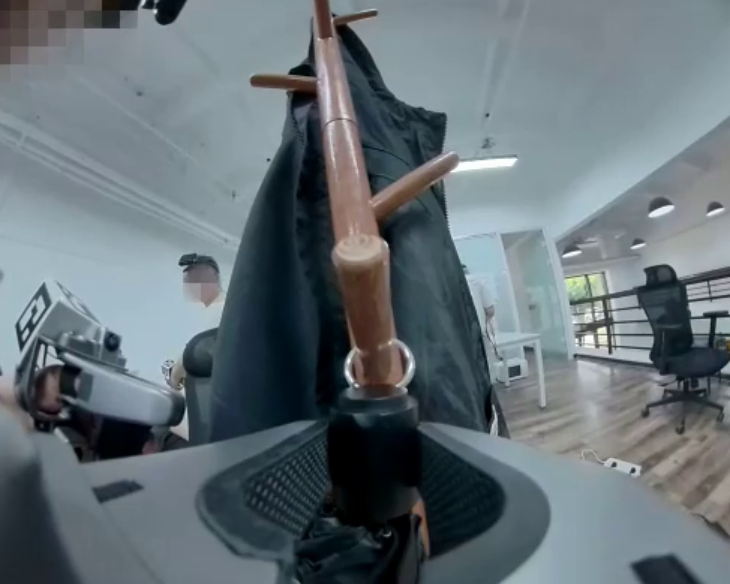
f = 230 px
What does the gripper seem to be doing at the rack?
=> hanging something on a peg
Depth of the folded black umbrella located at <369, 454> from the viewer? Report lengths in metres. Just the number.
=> 0.08
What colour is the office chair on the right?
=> black
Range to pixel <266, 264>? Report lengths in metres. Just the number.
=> 0.23
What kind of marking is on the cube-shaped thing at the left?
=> a black and white square marker
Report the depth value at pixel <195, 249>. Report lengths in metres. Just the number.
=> 3.05
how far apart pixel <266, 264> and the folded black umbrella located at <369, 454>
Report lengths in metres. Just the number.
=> 0.20
